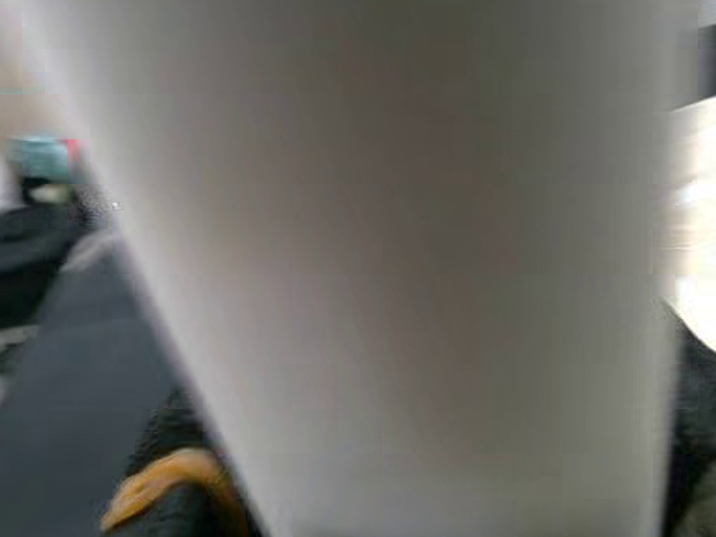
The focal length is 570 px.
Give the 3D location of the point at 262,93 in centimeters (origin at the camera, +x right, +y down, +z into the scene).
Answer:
(-0.8, -1.5, 4.7)

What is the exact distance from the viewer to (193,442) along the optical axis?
0.07 meters

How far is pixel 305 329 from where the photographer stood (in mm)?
55

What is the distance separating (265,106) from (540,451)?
44 mm

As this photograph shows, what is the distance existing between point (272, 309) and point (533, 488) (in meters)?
0.03

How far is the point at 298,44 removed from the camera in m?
0.05

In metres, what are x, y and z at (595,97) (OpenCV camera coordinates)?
(0.019, -0.014, 0.044)

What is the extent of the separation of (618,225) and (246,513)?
5.0cm

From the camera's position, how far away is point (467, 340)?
0.177 ft

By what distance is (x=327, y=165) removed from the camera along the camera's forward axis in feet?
0.16

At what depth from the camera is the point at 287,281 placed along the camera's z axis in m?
0.05

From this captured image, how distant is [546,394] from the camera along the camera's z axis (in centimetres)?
5.7

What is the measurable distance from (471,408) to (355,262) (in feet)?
0.06

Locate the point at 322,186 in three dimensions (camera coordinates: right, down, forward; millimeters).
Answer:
(-3, -7, 49)

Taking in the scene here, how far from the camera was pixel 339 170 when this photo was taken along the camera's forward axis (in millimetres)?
49

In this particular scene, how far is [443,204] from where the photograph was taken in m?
0.05
